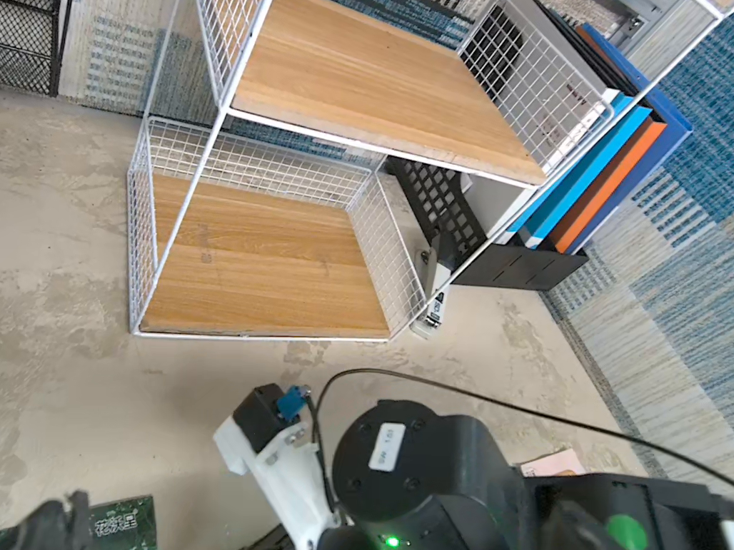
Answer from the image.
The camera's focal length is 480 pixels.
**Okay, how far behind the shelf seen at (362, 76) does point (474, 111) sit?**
Depth-wise, point (474, 111) exceeds the shelf seen at (362, 76) by 7.7 centimeters.

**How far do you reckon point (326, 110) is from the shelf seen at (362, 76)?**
Measured in 3D, the distance from point (326, 110) to the shelf seen at (362, 76) is 7.4 centimeters.

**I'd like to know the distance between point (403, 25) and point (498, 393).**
Point (403, 25) and point (498, 393) sit about 47.9 centimeters from each other.

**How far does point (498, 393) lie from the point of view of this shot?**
In camera coordinates, point (498, 393) has a depth of 65.6 centimeters.

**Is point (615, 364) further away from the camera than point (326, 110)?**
yes

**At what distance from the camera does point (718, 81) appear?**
Along the camera's viewing axis, point (718, 81) is 72.7 centimeters out.

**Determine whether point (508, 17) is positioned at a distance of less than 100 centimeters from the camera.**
yes

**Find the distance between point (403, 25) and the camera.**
Point (403, 25) has a depth from the camera of 65.0 centimeters.

